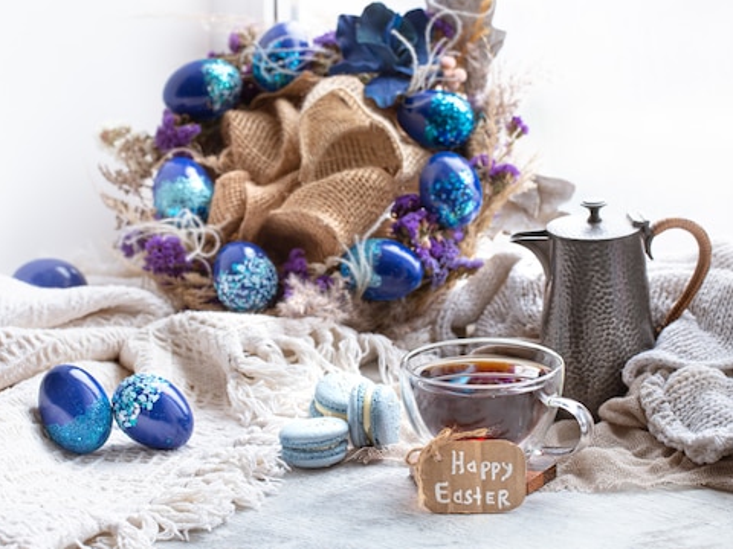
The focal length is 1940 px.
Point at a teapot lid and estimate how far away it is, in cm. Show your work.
Location: (596, 224)
Edges: (548, 226), (646, 223)
Size in pixels = √((646 − 548)² + (226 − 223)²) = 98 px
True size ≈ 6.9 cm
Depth = focal length × true size ÷ size in pixels = 1940 × 6.9 ÷ 98 = 136.6 cm
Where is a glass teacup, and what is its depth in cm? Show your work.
Location: (490, 392)
Edges: (400, 374), (590, 412)
Size in pixels = √((590 − 400)² + (412 − 374)²) = 194 px
True size ≈ 12.5 cm
Depth = focal length × true size ÷ size in pixels = 1940 × 12.5 ÷ 194 = 125.0 cm
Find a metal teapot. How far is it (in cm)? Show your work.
Location: (603, 295)
Edges: (585, 406), (617, 217)
Size in pixels = √((617 − 585)² + (406 − 217)²) = 192 px
True size ≈ 13.5 cm
Depth = focal length × true size ÷ size in pixels = 1940 × 13.5 ÷ 192 = 136.4 cm
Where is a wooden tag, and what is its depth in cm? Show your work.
Location: (471, 476)
Edges: (414, 475), (527, 476)
Size in pixels = √((527 − 414)² + (476 − 475)²) = 113 px
True size ≈ 7.1 cm
Depth = focal length × true size ÷ size in pixels = 1940 × 7.1 ÷ 113 = 121.9 cm
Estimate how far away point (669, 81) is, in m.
1.636
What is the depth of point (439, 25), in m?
1.600
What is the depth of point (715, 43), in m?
1.594
